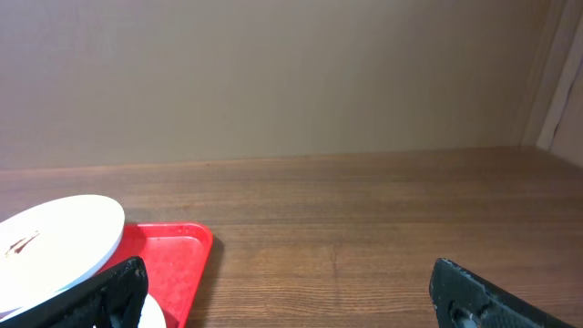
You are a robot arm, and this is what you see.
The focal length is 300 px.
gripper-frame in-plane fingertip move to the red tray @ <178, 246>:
left: 15 cm, down: 19 cm
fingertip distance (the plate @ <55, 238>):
44 cm
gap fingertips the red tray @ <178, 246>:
33 cm
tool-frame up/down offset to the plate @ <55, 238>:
down: 18 cm
